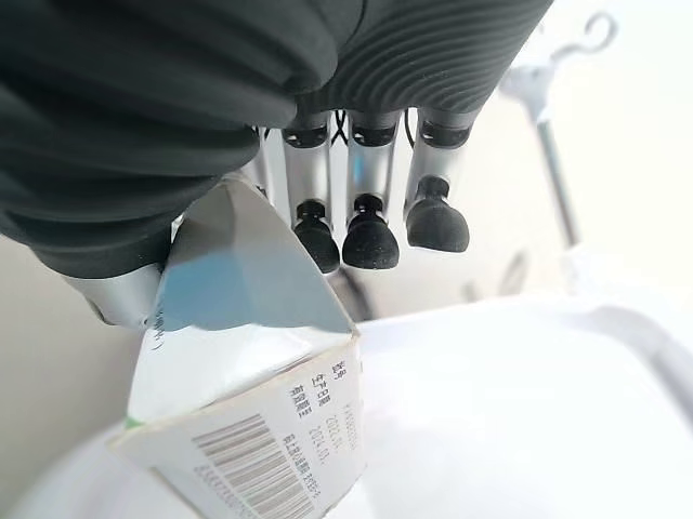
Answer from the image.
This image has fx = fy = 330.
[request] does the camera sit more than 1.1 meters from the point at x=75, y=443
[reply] no
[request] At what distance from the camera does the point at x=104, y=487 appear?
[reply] roughly 34.9 centimeters
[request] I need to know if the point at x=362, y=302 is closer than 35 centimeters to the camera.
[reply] no
